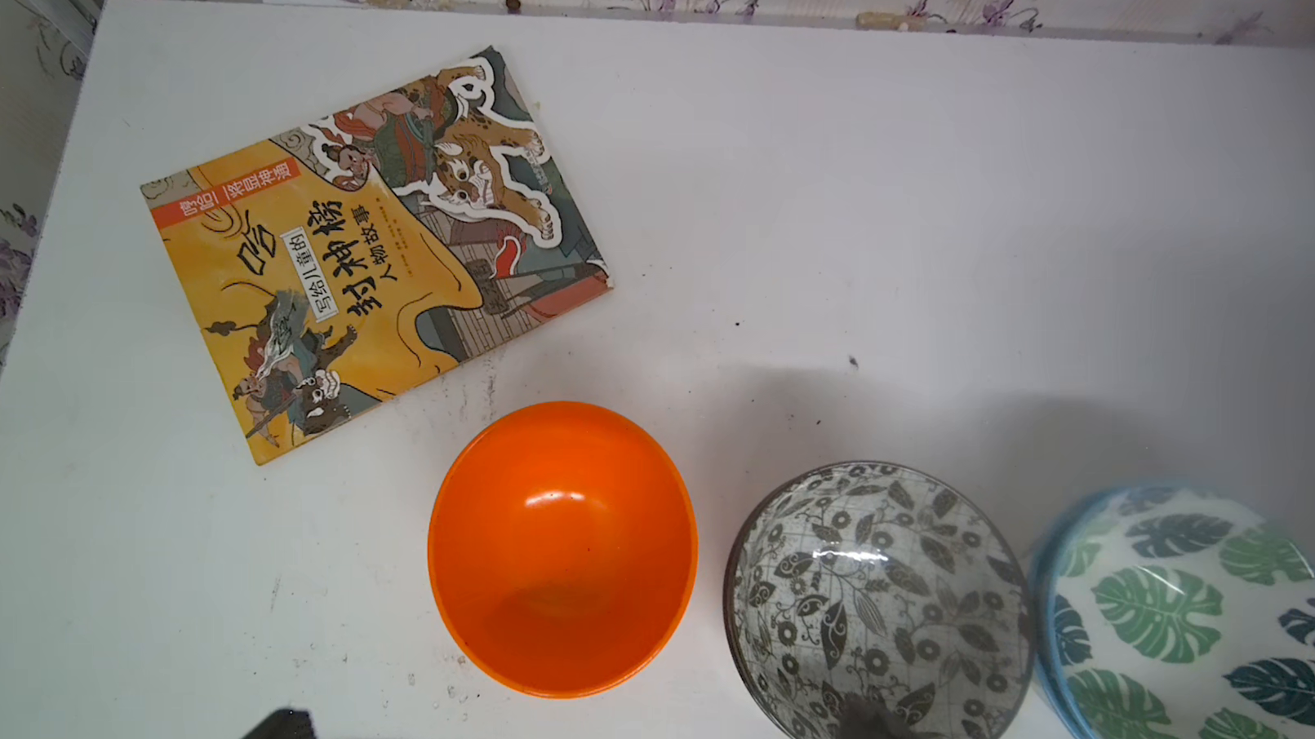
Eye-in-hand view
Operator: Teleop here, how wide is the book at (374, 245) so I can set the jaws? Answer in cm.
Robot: ~22.9 centimeters
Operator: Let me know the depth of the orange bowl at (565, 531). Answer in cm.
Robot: ~27.9 centimeters
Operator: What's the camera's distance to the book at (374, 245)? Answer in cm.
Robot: ~33.3 centimeters
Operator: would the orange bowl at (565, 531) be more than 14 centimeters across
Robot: No
